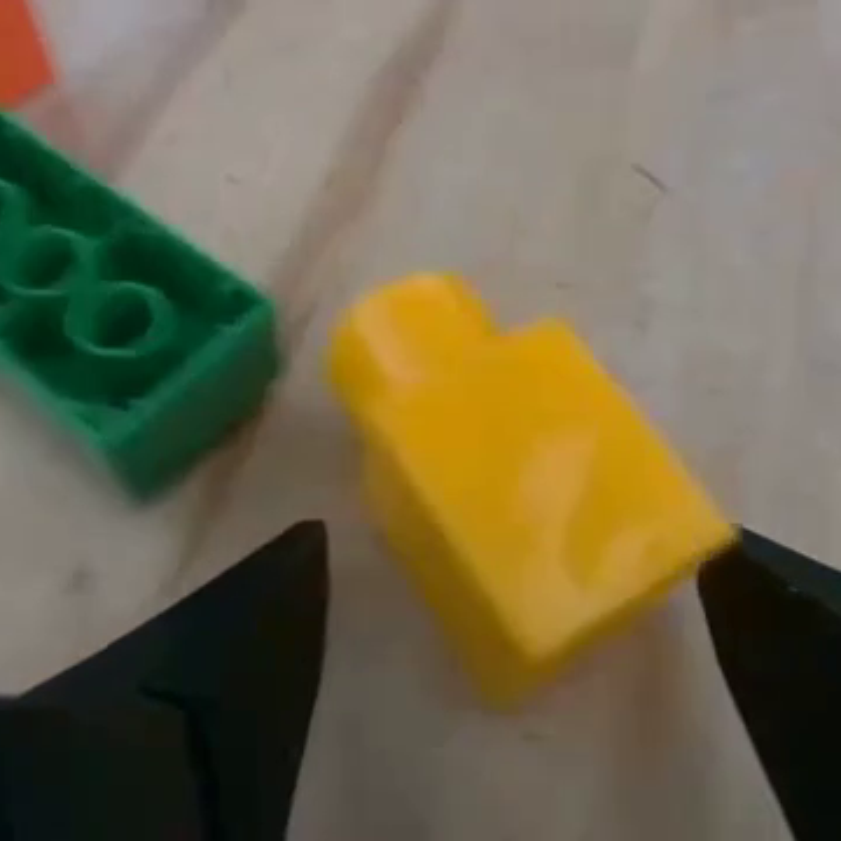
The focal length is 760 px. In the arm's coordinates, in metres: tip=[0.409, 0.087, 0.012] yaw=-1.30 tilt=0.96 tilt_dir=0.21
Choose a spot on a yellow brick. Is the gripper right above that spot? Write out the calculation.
Yellow brick: pixel (529, 477)
Where the gripper would land: (524, 555)
Error right in the image ≈ -0.004 m
Error up in the image ≈ -0.002 m
Image right, in the arm's axes = (cos(yaw), sin(yaw)) = (cos(-1.30), sin(-1.30)) = (0.267, -0.964)
Image up, in the arm's axes = (-sin(yaw), cos(yaw)) = (0.964, 0.267)
Move = error right · image right + error up · image up = -0.004 · (0.267, -0.964) + (-0.002) · (0.964, 0.267) = (-0.003, 0.003) m
Target = tip + move = (0.409, 0.087) + (-0.003, 0.003) = (0.406, 0.090) m
Distance to move = √((-0.003)² + 0.003²) = 0.004 m
Lined up (within 0.02 m)? 0.004 < 0.02, so yes
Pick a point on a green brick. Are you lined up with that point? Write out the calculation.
Green brick: pixel (47, 279)
Where the gripper would land: (524, 555)
Error right in the image ≈ -0.073 m
Error up in the image ≈ 0.036 m
Image right, in the arm's axes = (cos(yaw), sin(yaw)) = (cos(-1.30), sin(-1.30)) = (0.267, -0.964)
Image up, in the arm's axes = (-sin(yaw), cos(yaw)) = (0.964, 0.267)
Move = error right · image right + error up · image up = -0.073 · (0.267, -0.964) + 0.036 · (0.964, 0.267) = (0.015, 0.080) m
Target = tip + move = (0.409, 0.087) + (0.015, 0.080) = (0.424, 0.167) m
Distance to move = √(0.015² + 0.080²) = 0.081 m
Lined up (within 0.02 m)? 0.081 ≥ 0.02, so no
